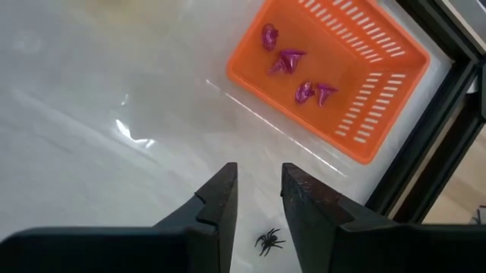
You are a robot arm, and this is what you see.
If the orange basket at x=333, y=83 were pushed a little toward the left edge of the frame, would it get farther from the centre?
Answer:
no
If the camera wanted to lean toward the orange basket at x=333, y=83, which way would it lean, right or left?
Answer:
right
